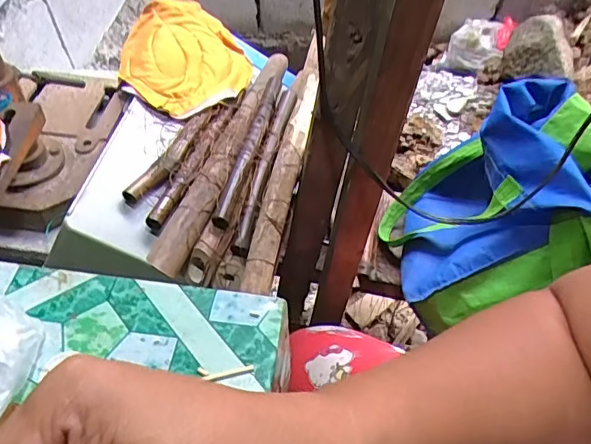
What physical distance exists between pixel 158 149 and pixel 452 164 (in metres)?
0.444

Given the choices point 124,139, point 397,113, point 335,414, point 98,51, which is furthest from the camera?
point 98,51

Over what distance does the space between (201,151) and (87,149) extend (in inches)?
10.03

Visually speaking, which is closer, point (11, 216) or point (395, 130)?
point (395, 130)

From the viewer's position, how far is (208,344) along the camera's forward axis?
0.369 m

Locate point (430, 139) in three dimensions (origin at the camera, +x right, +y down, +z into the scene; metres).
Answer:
(0.323, -0.198, 1.280)

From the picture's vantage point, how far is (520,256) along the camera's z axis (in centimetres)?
68.3

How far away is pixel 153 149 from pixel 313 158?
0.175 m

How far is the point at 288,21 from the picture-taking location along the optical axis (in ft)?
5.214

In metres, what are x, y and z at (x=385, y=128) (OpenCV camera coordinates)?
(0.091, -0.095, 0.545)

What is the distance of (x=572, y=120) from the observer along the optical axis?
720 millimetres

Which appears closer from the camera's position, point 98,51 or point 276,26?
point 98,51

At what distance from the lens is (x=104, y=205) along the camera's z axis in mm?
537

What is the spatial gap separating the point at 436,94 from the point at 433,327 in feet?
2.811

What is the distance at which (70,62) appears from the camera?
1.098m

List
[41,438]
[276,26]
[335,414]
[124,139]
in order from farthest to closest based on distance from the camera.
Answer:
1. [276,26]
2. [124,139]
3. [335,414]
4. [41,438]

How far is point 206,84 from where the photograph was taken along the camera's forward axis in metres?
0.666

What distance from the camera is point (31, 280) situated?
1.333 ft

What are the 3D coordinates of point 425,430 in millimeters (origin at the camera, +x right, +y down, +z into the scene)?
(48, 76, 196)

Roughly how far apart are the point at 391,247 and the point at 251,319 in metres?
0.473

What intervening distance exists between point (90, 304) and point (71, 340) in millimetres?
31

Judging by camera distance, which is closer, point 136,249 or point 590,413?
point 590,413

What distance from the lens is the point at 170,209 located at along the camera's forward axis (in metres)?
0.547
